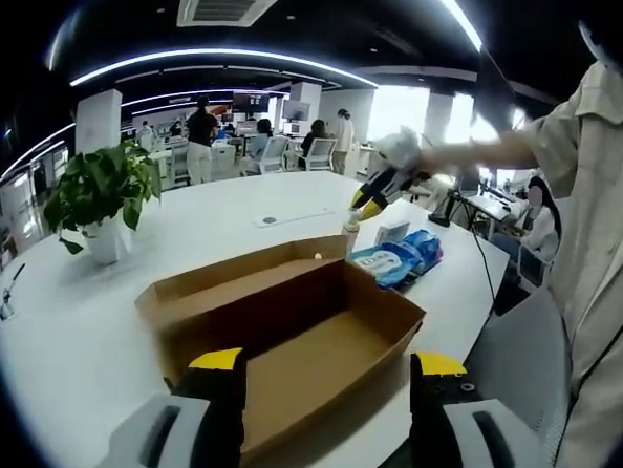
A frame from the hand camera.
The depth at the spot at pixel (377, 127) is 4670 millimetres.
Looking through the camera, the spot at pixel (491, 353) is about 239 millimetres away.
Measured from the camera, the spot at pixel (392, 412) is 193 millimetres away.
